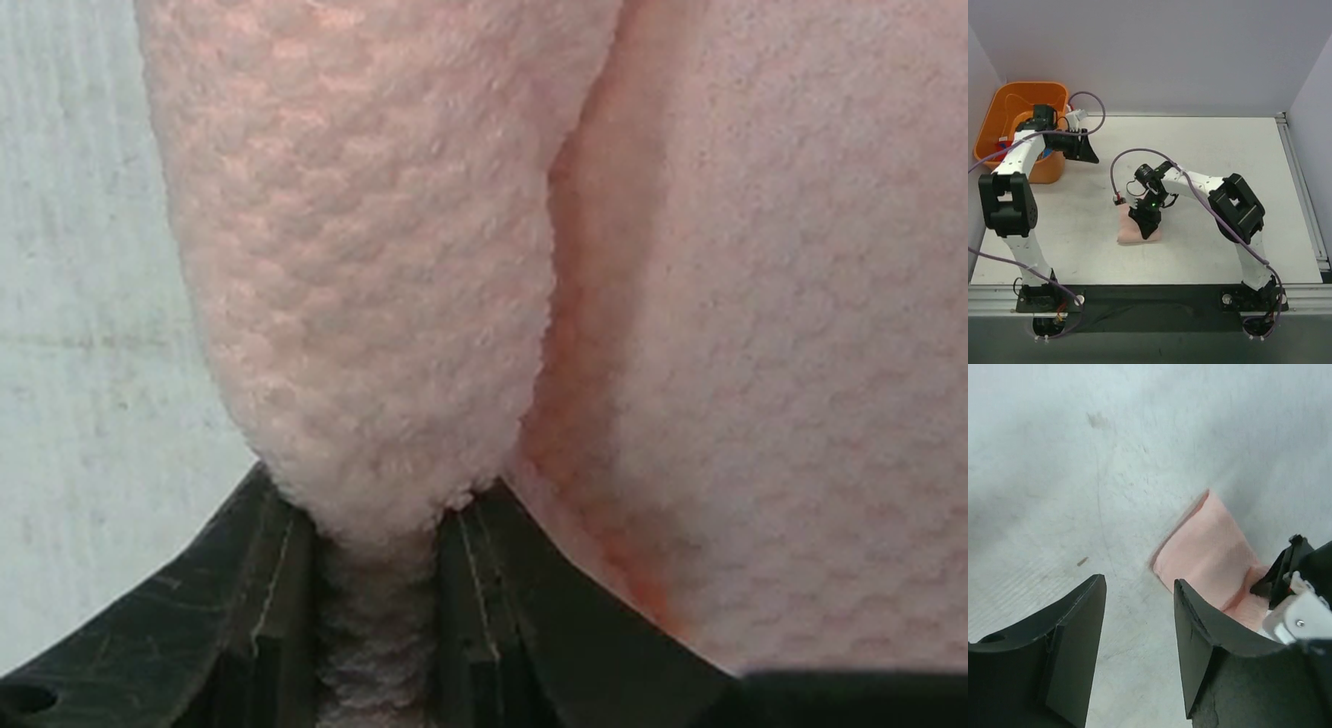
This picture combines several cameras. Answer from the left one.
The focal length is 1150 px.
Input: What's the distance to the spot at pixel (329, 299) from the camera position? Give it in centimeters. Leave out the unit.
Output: 10.8
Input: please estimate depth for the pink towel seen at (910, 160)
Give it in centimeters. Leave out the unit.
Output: 12.3
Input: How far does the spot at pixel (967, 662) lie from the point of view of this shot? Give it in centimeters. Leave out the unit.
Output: 14.1
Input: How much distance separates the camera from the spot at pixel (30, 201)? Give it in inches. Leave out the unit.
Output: 7.2
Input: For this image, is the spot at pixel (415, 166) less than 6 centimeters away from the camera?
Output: No.
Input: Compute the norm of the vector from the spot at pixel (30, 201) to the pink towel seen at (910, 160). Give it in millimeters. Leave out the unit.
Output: 135
